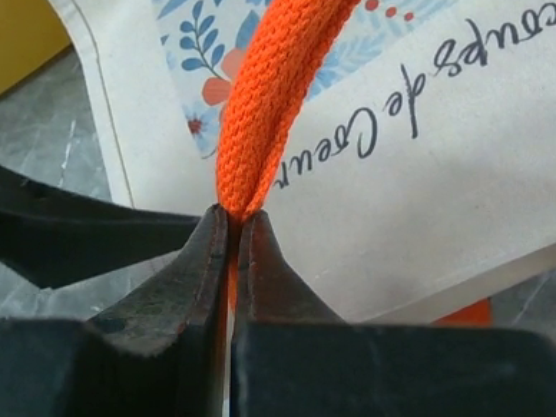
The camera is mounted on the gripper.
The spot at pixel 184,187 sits 0.277 metres from the camera.
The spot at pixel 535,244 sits 0.206 metres from the camera.
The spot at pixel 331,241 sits 0.236 metres from the camera.
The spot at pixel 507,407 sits 0.032 metres from the camera.
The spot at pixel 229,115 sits 0.124 metres from the camera.
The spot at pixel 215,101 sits 0.278 metres from the camera.
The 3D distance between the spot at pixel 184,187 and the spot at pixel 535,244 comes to 0.157 metres.
